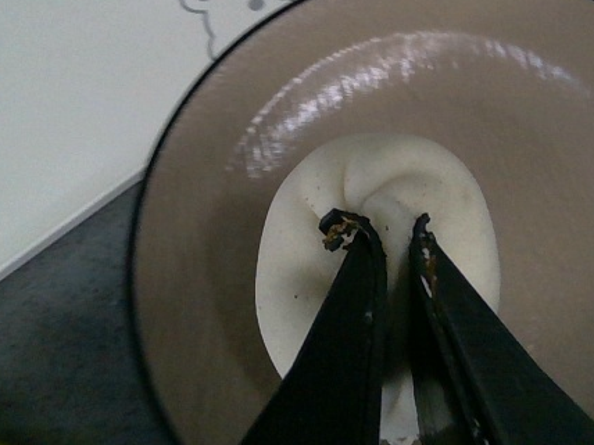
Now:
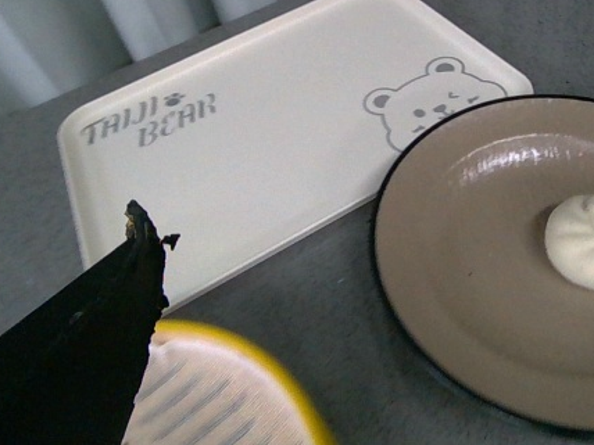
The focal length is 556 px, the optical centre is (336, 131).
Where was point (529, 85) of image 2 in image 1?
out of view
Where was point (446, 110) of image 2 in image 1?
out of view
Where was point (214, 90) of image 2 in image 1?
out of view
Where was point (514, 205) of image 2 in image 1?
hidden
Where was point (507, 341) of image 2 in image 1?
hidden
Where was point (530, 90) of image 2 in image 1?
out of view
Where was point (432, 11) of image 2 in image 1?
out of view
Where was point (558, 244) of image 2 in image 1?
hidden
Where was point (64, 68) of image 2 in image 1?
out of view
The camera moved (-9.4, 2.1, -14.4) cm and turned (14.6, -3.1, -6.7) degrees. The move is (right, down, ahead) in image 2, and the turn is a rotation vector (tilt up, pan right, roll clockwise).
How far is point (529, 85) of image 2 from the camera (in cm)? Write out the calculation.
In image 1: out of view, so can't triangulate
Depth by eye ≈ 45.8 cm
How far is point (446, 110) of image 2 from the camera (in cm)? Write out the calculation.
In image 1: out of view, so can't triangulate
Depth by eye ≈ 46.8 cm
